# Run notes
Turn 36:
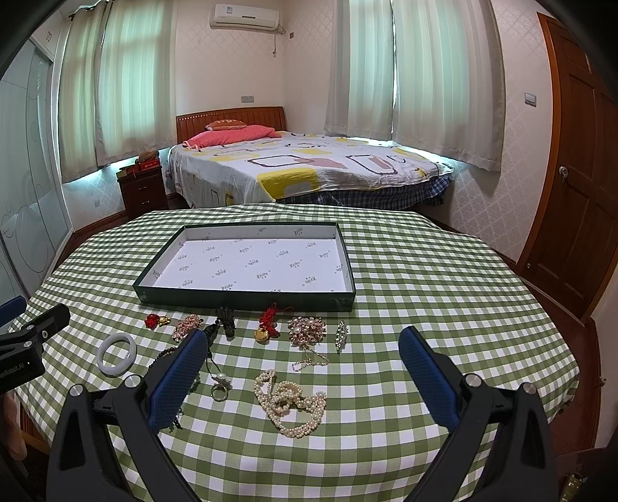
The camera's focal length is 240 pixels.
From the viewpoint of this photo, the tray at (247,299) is 30.0 centimetres away.
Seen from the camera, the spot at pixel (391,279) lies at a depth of 37.1 centimetres.
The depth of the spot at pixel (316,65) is 188.9 centimetres.
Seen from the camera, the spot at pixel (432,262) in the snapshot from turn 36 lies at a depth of 41.3 centimetres.
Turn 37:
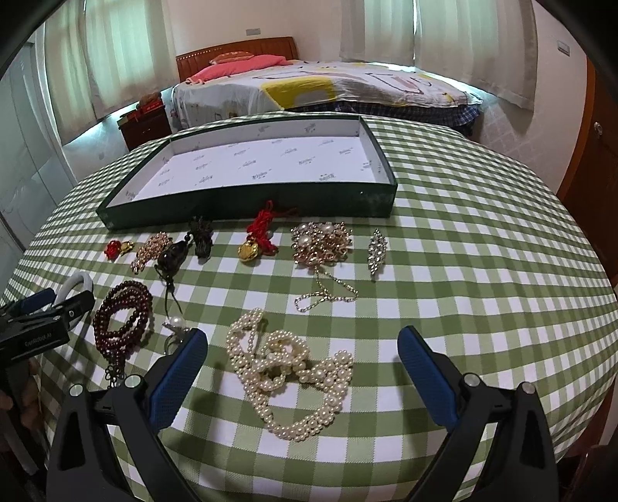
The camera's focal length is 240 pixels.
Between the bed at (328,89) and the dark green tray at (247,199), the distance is 57.8 centimetres.
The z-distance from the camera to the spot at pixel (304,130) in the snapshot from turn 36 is 248.8 centimetres.
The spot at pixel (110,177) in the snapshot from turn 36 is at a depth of 175.1 centimetres.
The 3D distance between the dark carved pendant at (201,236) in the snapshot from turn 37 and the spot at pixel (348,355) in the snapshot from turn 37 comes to 14.6 centimetres.
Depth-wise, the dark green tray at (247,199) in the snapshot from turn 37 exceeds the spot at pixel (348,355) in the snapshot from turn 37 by 6.8 centimetres.
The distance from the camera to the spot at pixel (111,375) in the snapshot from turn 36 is 20.4 centimetres.
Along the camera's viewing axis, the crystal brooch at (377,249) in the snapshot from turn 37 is 16.5 centimetres out.
